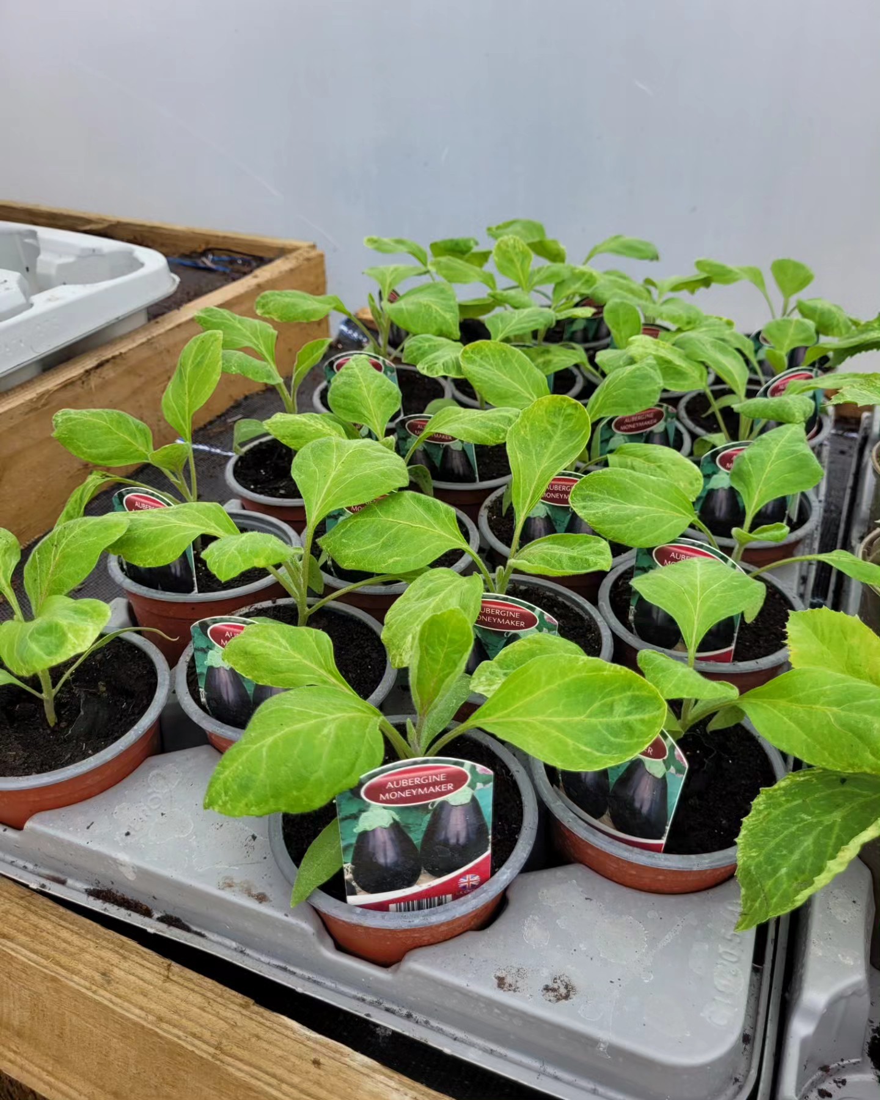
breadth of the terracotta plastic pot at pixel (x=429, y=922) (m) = 0.084
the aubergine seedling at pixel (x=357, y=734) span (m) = 0.144
